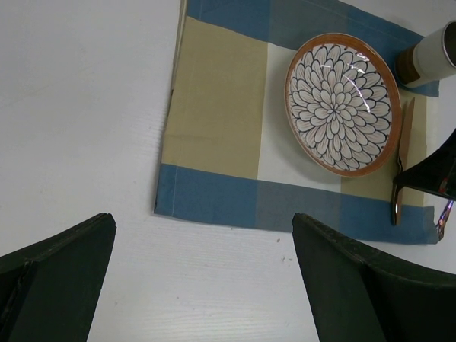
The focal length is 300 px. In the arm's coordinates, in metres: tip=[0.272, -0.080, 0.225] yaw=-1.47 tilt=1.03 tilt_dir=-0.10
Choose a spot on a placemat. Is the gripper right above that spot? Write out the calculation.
Placemat: at (237, 169)
Where the gripper would land: (151, 220)
Error right in the image: about 0.108 m
Error up in the image: about 0.065 m
Image right, in the arm's axes = (cos(yaw), sin(yaw)) = (cos(-1.47), sin(-1.47)) = (0.101, -0.995)
Image up, in the arm's axes = (-sin(yaw), cos(yaw)) = (0.995, 0.101)
Move = error right * image right + error up * image up = 0.108 * (0.101, -0.995) + 0.065 * (0.995, 0.101) = (0.076, -0.101) m
Goal = tip + move = (0.272, -0.080) + (0.076, -0.101) = (0.348, -0.181) m
Length of the move = sqrt(0.076^2 + (-0.101)^2) = 0.126 m
Lined up (within 0.02 m)? 0.126 >= 0.02, so no
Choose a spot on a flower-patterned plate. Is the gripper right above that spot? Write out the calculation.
Flower-patterned plate: at (342, 91)
Where the gripper would land: (151, 220)
Error right in the image: about 0.278 m
Error up in the image: about 0.191 m
Image right, in the arm's axes = (cos(yaw), sin(yaw)) = (cos(-1.47), sin(-1.47)) = (0.101, -0.995)
Image up, in the arm's axes = (-sin(yaw), cos(yaw)) = (0.995, 0.101)
Move = error right * image right + error up * image up = 0.278 * (0.101, -0.995) + 0.191 * (0.995, 0.101) = (0.218, -0.257) m
Goal = tip + move = (0.272, -0.080) + (0.218, -0.257) = (0.490, -0.337) m
Length of the move = sqrt(0.218^2 + (-0.257)^2) = 0.337 m
Lined up (within 0.02 m)? 0.337 >= 0.02, so no
